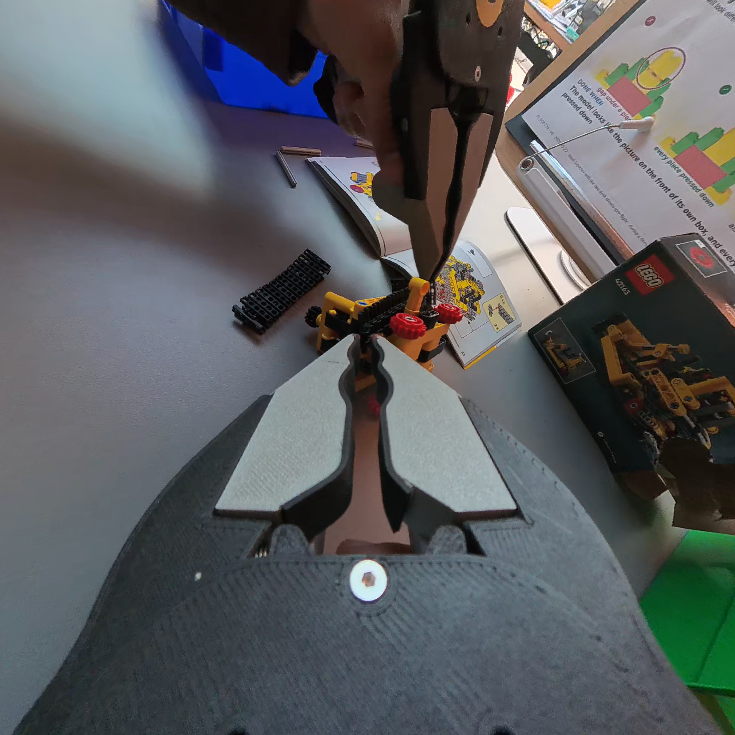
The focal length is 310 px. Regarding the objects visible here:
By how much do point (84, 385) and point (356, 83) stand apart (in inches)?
8.93

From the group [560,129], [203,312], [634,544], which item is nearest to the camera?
[203,312]

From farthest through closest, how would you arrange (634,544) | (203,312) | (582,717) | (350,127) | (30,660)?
(634,544)
(350,127)
(203,312)
(30,660)
(582,717)

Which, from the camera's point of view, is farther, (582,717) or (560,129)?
(560,129)

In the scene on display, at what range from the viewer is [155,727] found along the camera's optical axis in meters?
0.04

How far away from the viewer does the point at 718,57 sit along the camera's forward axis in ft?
0.79

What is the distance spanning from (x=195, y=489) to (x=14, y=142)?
0.868 feet

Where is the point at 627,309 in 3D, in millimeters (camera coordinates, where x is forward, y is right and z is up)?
(221, 185, 41)

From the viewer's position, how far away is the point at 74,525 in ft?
0.41

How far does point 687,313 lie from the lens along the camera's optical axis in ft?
0.63

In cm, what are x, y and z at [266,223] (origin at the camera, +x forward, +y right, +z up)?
(23.5, -7.7, 10.9)

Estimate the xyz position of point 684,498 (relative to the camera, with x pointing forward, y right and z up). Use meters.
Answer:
(0.254, 0.259, -0.107)

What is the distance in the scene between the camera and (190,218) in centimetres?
21.1

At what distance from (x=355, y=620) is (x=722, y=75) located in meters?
0.43

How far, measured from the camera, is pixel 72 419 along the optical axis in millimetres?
139

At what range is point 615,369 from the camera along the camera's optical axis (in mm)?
239

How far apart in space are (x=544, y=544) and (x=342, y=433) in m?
0.05

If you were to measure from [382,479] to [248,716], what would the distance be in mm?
47

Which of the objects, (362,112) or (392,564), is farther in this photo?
(362,112)

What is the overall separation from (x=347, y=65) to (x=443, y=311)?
147mm

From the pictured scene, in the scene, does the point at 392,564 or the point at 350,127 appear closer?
the point at 392,564

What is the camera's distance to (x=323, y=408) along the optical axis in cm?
9.1

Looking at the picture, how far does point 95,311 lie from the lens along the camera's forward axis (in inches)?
6.38
